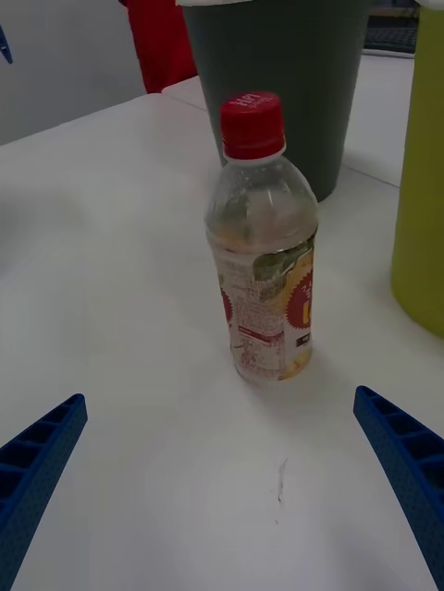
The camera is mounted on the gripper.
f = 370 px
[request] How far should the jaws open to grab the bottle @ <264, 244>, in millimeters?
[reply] Maybe 63 mm.
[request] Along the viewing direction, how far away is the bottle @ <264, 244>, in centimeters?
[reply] The bottle @ <264, 244> sits about 20.1 cm away.
